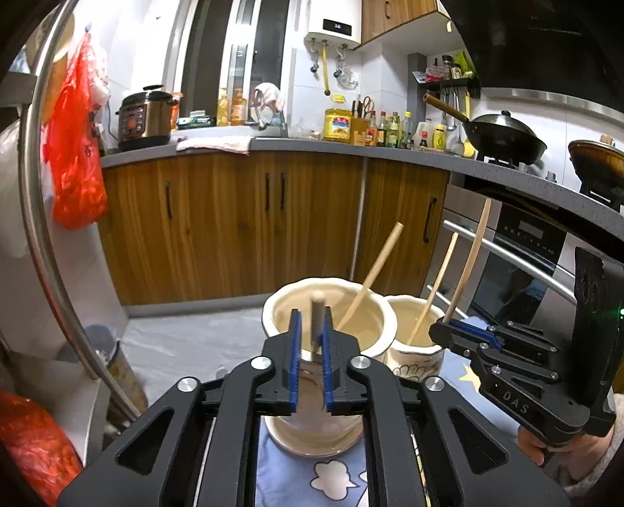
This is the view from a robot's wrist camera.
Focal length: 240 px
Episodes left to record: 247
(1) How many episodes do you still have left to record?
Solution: 247 episodes
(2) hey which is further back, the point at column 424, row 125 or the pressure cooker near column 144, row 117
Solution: the point at column 424, row 125
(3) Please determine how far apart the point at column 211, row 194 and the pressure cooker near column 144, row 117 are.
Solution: 47.8 cm
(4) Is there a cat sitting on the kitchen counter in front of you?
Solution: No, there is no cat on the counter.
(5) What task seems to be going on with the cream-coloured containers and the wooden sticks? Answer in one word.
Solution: Sorting
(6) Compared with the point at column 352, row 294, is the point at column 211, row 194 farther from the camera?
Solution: yep
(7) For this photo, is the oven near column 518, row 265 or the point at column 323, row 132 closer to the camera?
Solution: the oven near column 518, row 265
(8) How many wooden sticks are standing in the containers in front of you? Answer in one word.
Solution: Three
